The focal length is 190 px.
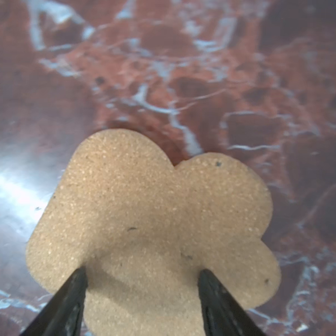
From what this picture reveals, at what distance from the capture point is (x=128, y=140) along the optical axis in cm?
7.8

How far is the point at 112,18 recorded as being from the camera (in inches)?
2.79

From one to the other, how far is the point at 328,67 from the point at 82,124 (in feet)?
0.344

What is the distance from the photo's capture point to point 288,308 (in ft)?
0.402

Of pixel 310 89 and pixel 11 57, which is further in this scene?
pixel 310 89

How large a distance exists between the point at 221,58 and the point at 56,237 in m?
0.104

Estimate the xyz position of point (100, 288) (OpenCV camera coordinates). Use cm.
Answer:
(-3.6, 6.0, 9.6)

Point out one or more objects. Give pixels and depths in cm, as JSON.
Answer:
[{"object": "tan flower-shaped coaster", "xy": [153, 227], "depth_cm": 8.9}]

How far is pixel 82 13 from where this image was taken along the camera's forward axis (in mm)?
69

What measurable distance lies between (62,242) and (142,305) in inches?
2.16

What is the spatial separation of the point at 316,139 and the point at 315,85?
0.071ft

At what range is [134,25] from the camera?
0.073m

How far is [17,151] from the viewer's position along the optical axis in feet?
0.251

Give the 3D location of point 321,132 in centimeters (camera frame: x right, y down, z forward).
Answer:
(6.7, -1.5, 9.6)

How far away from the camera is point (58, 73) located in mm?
72

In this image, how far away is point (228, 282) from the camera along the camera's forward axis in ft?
0.337
